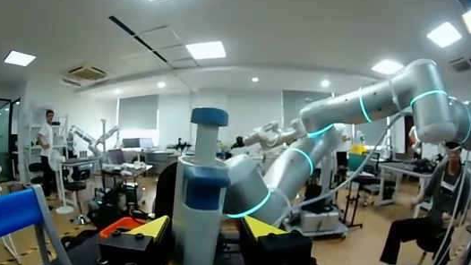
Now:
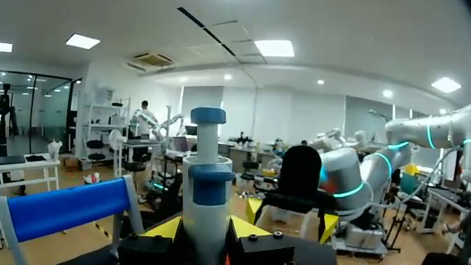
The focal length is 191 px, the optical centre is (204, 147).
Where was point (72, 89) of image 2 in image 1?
[11, 111]
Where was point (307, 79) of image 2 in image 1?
[241, 78]
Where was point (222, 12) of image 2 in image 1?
[152, 18]
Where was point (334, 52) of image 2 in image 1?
[267, 48]
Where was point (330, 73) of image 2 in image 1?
[264, 70]
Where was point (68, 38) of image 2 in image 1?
[6, 56]
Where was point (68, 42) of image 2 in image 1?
[6, 60]
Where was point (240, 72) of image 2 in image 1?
[173, 78]
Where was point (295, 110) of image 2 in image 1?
[231, 110]
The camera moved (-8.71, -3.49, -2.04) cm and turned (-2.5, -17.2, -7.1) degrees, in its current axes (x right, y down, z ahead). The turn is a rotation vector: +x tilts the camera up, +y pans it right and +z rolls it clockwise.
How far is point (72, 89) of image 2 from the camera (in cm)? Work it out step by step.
Same point in image 1: (11, 111)
Lens distortion: too large to triangulate
Estimated depth: about 444.7 cm
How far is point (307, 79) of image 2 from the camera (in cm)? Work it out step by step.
Same point in image 1: (241, 78)
Lens distortion: too large to triangulate
Estimated depth: about 369.3 cm
